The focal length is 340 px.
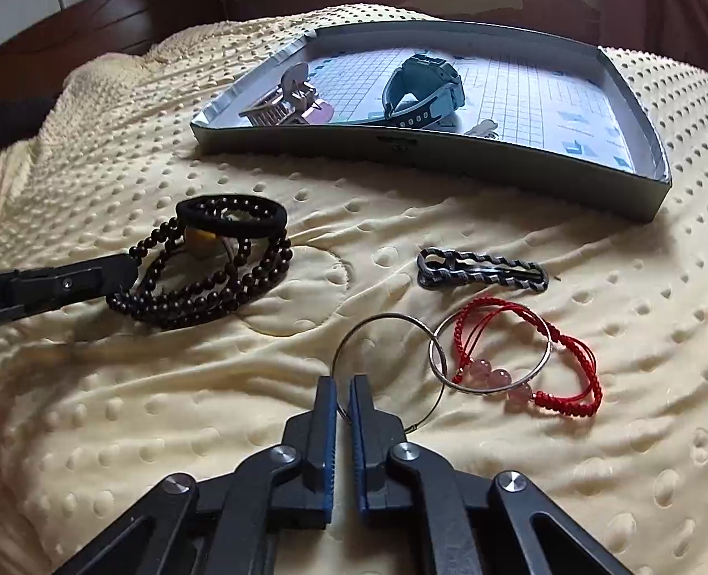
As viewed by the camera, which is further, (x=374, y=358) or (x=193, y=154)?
(x=193, y=154)

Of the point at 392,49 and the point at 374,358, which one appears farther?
the point at 392,49

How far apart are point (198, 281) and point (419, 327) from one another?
10.1cm

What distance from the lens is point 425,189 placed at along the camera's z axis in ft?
0.569

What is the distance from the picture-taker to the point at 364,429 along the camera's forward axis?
3.43 inches

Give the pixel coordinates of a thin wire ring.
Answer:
(384,374)

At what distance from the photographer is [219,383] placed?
0.119 meters

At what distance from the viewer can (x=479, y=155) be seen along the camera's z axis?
16.2 centimetres

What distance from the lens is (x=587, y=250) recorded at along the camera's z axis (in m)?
0.133

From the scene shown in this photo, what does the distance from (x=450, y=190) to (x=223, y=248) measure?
119 mm

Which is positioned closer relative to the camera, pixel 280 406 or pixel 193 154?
pixel 280 406

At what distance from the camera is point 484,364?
0.106 metres

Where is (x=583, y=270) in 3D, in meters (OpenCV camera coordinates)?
(0.101, -0.008, 0.126)

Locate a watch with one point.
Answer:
(424,85)

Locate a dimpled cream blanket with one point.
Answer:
[652, 358]

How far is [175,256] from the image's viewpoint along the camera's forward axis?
0.532 ft

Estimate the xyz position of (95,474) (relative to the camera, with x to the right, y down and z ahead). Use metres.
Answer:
(-0.100, 0.072, 0.089)

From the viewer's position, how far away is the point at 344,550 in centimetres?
6.9

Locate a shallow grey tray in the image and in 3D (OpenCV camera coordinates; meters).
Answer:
[457,152], at (0.055, -0.072, 0.167)

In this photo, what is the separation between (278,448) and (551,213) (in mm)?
161

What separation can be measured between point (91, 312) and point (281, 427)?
13.3 cm
